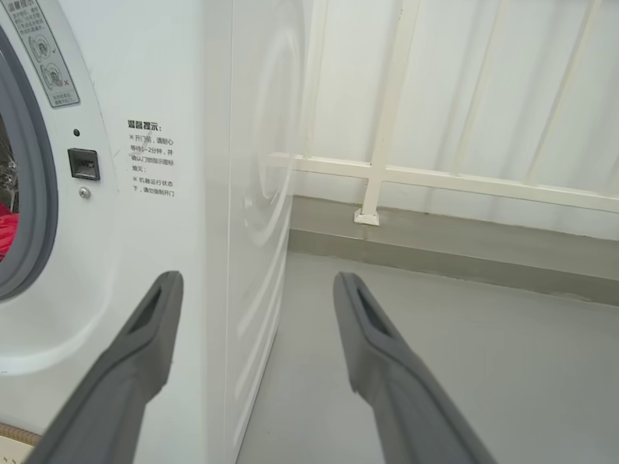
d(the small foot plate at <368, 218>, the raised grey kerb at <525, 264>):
405mm
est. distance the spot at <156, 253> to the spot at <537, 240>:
1213mm
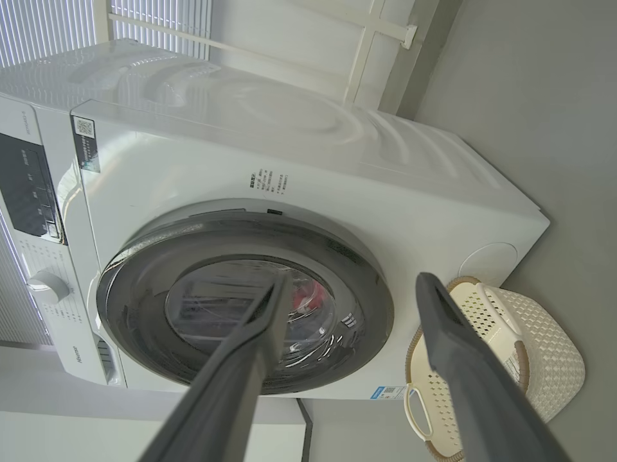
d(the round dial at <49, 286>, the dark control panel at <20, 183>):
178mm
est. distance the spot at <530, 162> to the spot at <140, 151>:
649mm
